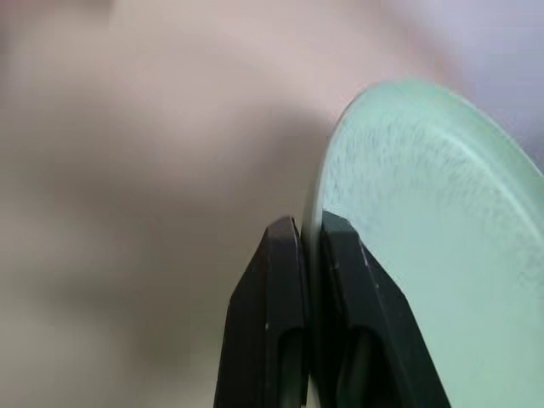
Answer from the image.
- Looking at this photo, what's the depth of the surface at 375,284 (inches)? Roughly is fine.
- 3 inches or so.
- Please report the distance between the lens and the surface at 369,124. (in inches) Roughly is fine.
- 6 inches or so.
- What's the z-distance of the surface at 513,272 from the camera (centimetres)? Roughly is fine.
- The surface at 513,272 sits about 18 centimetres away.
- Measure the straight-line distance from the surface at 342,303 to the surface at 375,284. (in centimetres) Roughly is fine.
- Estimated: 1 centimetre.
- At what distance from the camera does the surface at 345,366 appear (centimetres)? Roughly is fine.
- Estimated at 6 centimetres.
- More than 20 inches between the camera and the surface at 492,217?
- No.
